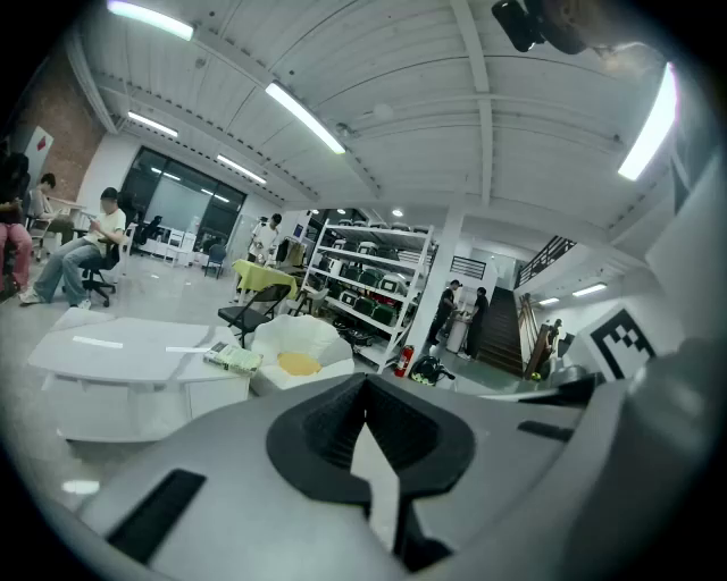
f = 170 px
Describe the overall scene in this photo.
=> This is a wide fisheye view of a large, bright indoor space with a white ceiling, long strip lights and a glossy floor. Several people are sitting on the left or standing farther back, and there is a white table, a white padded seat and a loaded shelving rack in the middle. A staircase rises on the right, and a grey gripper with dark jaws fills the foreground.
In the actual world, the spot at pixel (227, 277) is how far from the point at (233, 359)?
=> 4.7 metres
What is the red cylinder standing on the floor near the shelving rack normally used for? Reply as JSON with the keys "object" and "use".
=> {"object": "fire extinguisher", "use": "putting out small fires"}
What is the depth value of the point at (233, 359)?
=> 0.7 metres
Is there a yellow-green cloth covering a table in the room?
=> Yes, a table in the middle of the room is covered with a yellow-green cloth.
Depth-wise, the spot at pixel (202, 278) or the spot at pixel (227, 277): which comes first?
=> The spot at pixel (202, 278)
